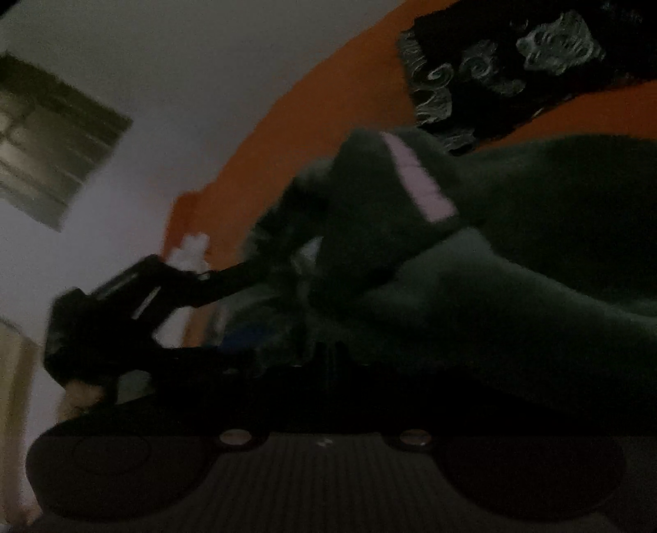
Out of the spot at (x=146, y=180) and the spot at (x=359, y=449), which is closer in? spot at (x=359, y=449)
From where the camera is, is the spot at (x=166, y=219) the more distant one compared to the spot at (x=74, y=231)? Answer yes or no. yes
Measure the spot at (x=112, y=224) to the spot at (x=96, y=185), straight line. Give it in m. A rough figure will do. Number only. 0.17
How far is the spot at (x=96, y=185) from me, looking through this camera? Give it in m. A rough figure will do. Number only. 0.79
